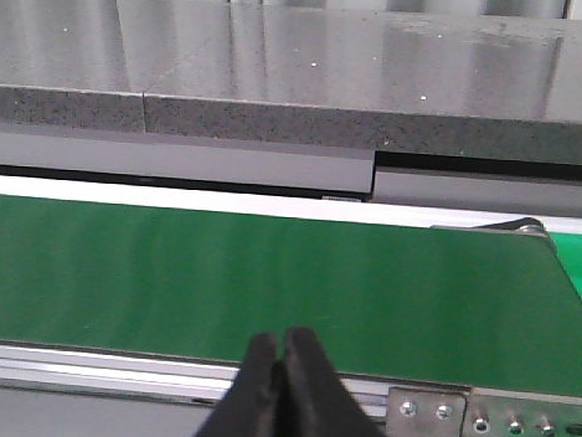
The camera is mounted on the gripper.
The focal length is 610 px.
What's the camera depth reading for the spot at (20, 371)? approx. 29 cm
dist the spot at (217, 267) to the spot at (350, 169)? approx. 27 cm
Estimate the camera's range to the spot at (299, 198). approx. 61 cm
Find the real distance, not the image one, between the spot at (299, 198) and the spot at (302, 267). approx. 25 cm
Figure out the depth difference between the spot at (350, 169) and the closer spot at (206, 436) approx. 51 cm
